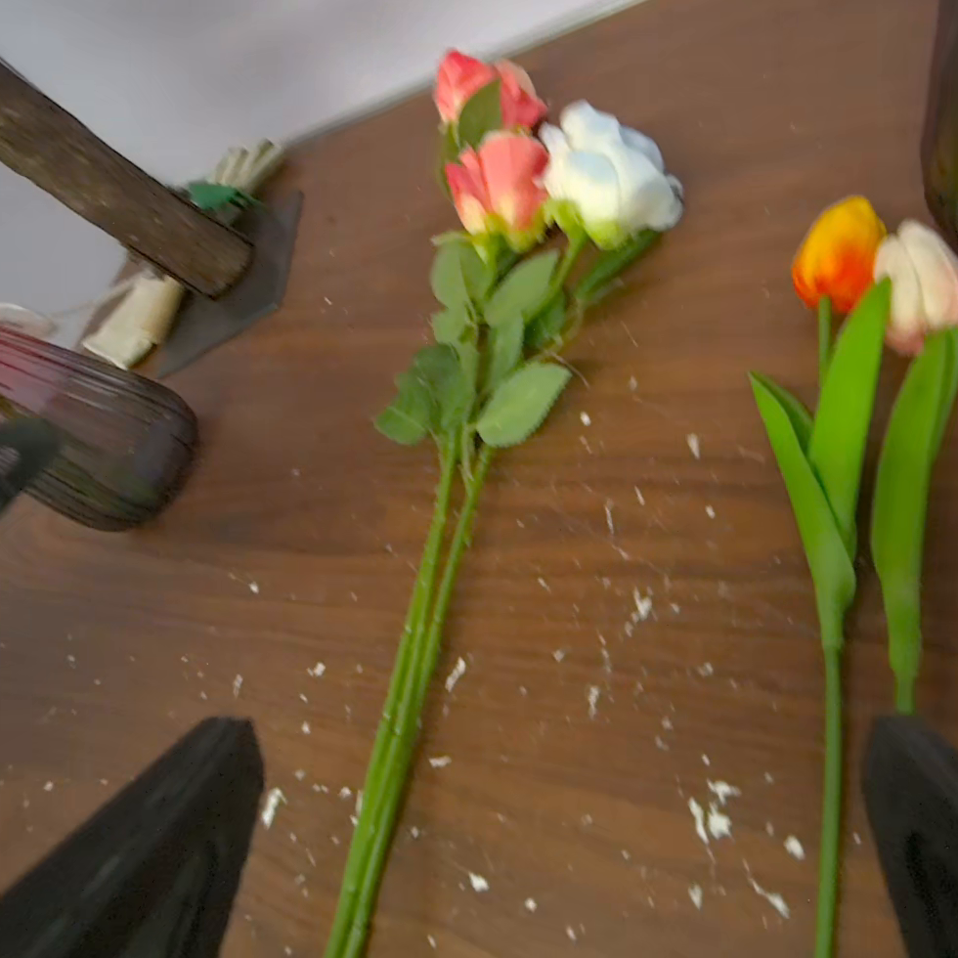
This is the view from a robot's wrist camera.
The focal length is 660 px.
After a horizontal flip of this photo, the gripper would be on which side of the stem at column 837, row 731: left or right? Right
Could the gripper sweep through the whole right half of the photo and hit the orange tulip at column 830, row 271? Yes
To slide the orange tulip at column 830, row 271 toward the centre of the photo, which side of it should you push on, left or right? Right
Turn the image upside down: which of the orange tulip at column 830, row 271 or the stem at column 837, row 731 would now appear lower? The orange tulip
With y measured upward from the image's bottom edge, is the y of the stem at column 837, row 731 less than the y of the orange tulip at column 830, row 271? Yes
